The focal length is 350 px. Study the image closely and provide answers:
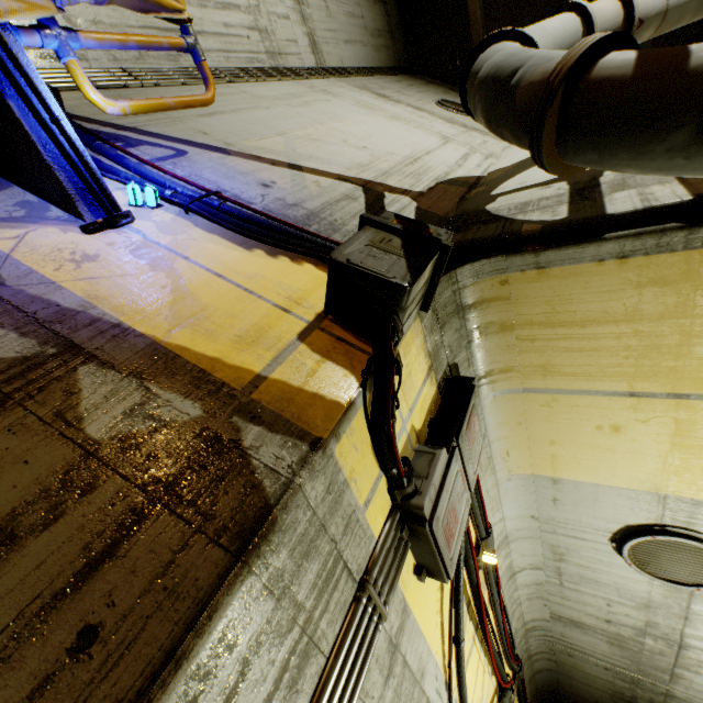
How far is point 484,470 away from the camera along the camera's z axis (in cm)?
333

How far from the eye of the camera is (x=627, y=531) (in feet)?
10.7

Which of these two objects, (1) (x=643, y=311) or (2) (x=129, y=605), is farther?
(1) (x=643, y=311)

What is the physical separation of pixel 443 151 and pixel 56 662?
5.75m

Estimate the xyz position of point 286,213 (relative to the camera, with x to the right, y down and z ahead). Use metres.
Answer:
(-0.48, -1.02, 2.60)

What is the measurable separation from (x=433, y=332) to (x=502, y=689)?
4.20 metres

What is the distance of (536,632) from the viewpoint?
506 centimetres

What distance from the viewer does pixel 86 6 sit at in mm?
3693

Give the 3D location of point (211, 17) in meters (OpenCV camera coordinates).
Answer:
(-1.98, -4.72, 4.96)

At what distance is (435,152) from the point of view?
4777mm

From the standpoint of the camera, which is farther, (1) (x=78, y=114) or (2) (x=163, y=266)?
(1) (x=78, y=114)

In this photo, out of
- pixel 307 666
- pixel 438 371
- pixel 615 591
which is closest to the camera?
pixel 307 666

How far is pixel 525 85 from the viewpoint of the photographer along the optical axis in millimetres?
2010

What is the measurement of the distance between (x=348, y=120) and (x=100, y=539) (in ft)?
18.1

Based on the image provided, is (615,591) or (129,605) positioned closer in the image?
(129,605)

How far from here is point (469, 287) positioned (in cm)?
252

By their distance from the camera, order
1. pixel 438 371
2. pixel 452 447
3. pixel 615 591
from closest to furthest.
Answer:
pixel 452 447
pixel 438 371
pixel 615 591

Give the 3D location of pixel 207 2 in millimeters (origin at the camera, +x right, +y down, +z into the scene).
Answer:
(-2018, -4872, 4910)

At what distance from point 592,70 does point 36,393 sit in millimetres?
2772

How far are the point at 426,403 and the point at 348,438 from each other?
898 mm

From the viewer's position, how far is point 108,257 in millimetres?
1827

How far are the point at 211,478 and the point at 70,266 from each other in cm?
135

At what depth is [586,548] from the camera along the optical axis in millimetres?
3682
